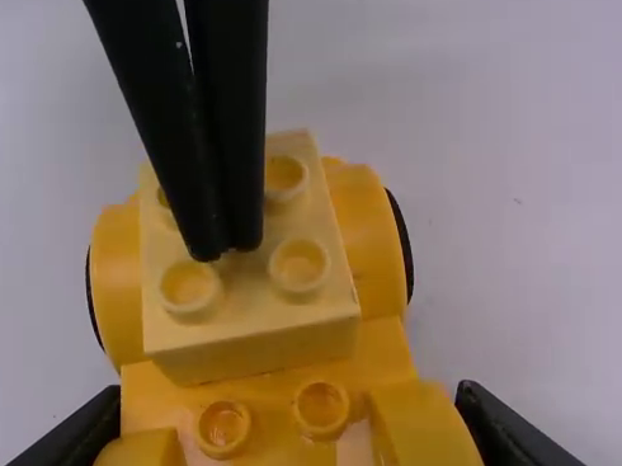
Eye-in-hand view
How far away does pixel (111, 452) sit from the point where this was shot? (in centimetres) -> Roughly 7.4 centimetres.
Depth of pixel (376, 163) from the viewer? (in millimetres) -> 138 millimetres from the camera.
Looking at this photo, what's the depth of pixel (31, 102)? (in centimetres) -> I'd estimate 15.3 centimetres.
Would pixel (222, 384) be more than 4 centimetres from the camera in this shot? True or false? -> True
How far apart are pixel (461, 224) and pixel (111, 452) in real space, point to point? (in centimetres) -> ~9.4 centimetres
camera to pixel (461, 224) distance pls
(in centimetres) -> That's 12.7 centimetres.
